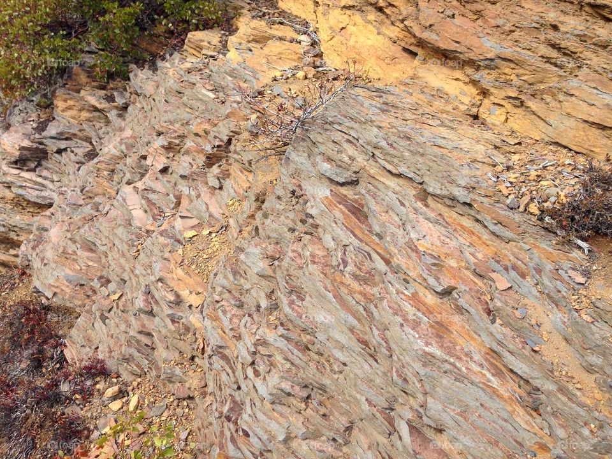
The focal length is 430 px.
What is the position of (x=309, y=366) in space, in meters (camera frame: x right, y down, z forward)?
(0.05, 1.82, 5.75)

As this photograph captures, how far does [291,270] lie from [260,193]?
1795 millimetres

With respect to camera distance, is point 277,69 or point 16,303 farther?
point 16,303

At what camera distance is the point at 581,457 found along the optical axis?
3.88m

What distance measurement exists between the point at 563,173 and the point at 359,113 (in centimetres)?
271

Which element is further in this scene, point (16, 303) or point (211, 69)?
point (16, 303)

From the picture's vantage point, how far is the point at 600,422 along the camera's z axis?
12.6ft

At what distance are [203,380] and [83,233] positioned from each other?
4.68 meters

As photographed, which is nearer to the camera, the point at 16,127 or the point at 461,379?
the point at 461,379

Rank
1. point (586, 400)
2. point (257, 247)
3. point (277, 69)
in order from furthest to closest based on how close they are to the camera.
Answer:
1. point (277, 69)
2. point (257, 247)
3. point (586, 400)

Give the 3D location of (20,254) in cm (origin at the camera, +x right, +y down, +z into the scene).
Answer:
(-787, 68, 1192)

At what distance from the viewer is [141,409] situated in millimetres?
7953

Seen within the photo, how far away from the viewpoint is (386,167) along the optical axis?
18.6ft

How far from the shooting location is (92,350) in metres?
9.23

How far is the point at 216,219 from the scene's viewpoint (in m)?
8.13

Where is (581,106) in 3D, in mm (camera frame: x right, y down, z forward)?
(3282, -1469, 5156)

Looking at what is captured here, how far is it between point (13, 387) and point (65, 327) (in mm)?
1595

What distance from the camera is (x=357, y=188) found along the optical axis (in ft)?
19.4

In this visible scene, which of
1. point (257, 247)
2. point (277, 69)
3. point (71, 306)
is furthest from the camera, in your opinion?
point (71, 306)

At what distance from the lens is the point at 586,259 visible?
4.53 meters

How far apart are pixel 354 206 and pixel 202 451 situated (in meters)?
4.84

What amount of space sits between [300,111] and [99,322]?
603 cm

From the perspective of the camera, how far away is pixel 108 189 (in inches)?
408
